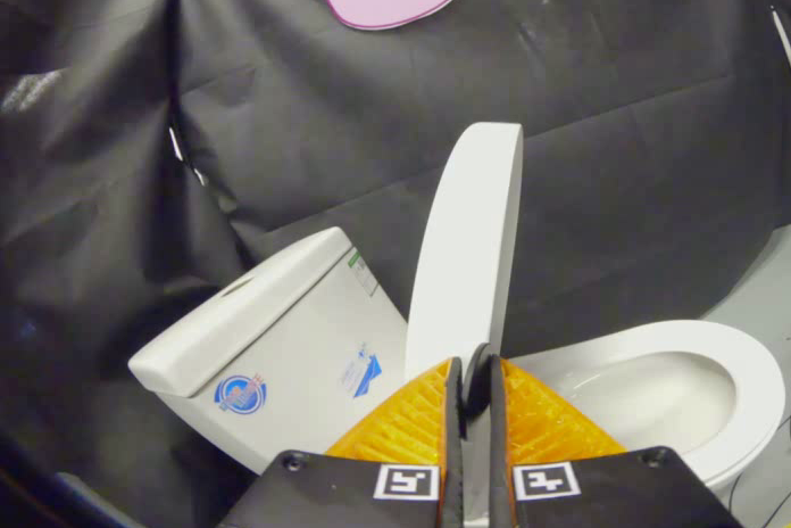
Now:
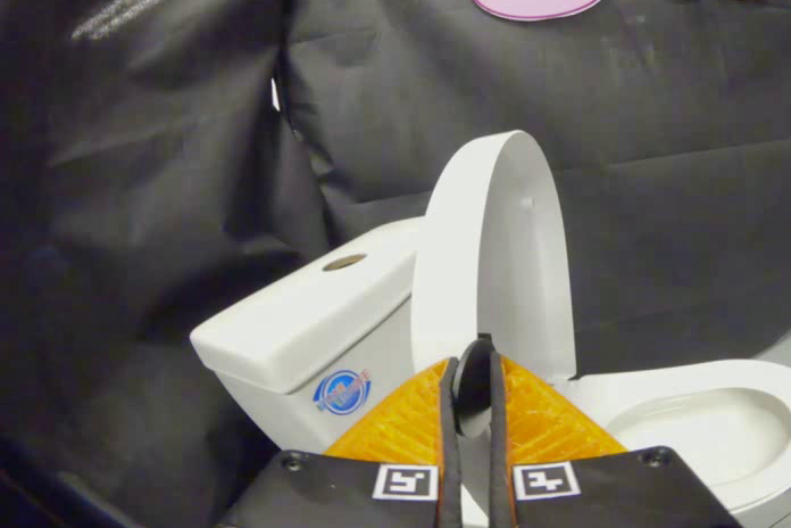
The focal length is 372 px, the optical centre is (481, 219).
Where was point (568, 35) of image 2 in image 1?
[434, 33]
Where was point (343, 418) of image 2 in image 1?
[247, 417]
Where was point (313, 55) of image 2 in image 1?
[202, 101]
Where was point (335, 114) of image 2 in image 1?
[231, 153]
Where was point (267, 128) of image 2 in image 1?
[172, 178]
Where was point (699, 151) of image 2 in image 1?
[587, 120]
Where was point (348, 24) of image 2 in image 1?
[229, 65]
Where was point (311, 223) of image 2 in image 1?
[227, 257]
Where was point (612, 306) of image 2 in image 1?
[537, 287]
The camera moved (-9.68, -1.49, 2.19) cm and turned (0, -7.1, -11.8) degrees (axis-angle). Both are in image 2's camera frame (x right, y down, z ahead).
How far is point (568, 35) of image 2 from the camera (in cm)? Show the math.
Match in image 1: (434, 33)
Lens distortion: too large to triangulate
Estimated depth ≈ 61.2 cm
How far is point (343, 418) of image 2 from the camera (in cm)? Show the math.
Match in image 1: (247, 417)
Lens distortion: too large to triangulate
Estimated depth ≈ 21.4 cm
